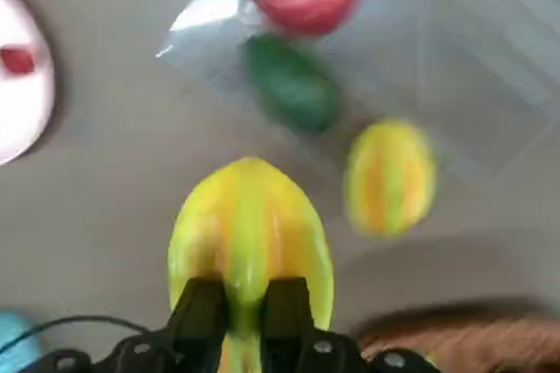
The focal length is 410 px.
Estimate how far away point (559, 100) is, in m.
0.39
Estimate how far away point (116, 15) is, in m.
0.38
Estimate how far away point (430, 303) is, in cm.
48.4
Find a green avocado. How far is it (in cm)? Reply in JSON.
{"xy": [294, 85], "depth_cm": 31.7}
